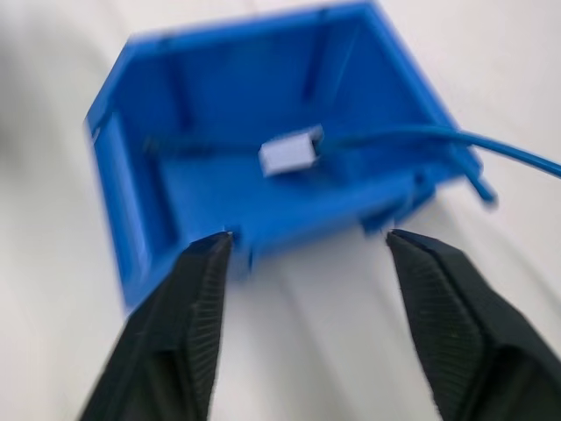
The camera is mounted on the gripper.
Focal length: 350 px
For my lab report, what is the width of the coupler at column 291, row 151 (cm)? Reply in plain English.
To grasp the coupler at column 291, row 151, the gripper must open about 2.3 cm.
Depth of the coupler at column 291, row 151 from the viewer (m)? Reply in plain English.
The camera sees the coupler at column 291, row 151 at a depth of 0.211 m.
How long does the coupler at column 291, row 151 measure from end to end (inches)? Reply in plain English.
End to end, the coupler at column 291, row 151 spans about 1.4 in.
